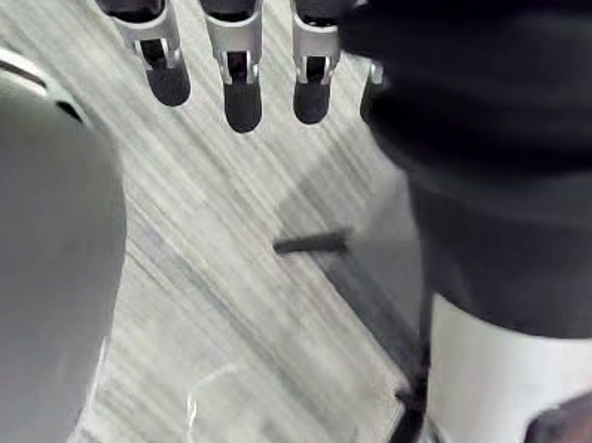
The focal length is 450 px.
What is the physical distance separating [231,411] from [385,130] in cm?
74.6

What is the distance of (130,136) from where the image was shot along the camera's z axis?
0.635 metres

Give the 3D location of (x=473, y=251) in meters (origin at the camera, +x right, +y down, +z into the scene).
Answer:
(0.026, 0.004, 0.066)

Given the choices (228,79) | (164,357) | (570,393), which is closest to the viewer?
(570,393)

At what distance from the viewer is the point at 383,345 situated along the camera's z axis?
3.014 feet

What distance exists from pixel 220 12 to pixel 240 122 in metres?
0.078

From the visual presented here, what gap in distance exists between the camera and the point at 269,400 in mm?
770

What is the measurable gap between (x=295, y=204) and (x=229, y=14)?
2.281ft

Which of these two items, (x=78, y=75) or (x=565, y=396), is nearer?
(x=565, y=396)

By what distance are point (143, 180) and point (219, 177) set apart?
4.83 inches

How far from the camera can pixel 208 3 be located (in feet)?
0.347

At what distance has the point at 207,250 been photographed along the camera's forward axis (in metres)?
0.709

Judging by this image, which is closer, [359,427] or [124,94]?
[124,94]

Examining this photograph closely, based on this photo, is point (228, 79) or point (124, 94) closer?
point (228, 79)

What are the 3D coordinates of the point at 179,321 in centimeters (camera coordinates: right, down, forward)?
(-17.6, 15.0, 68.2)

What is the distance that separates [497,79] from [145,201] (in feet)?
2.139

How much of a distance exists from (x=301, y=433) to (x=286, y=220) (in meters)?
0.368

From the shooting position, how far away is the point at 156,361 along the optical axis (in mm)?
665

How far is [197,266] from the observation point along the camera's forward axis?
27.52 inches

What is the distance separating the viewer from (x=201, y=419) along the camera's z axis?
2.304ft

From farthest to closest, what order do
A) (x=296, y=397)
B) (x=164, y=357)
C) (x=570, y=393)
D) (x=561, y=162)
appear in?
(x=296, y=397) > (x=164, y=357) > (x=570, y=393) > (x=561, y=162)

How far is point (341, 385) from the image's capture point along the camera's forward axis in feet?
2.826

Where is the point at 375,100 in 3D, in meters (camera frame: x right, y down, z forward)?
(0.012, -0.018, 0.064)
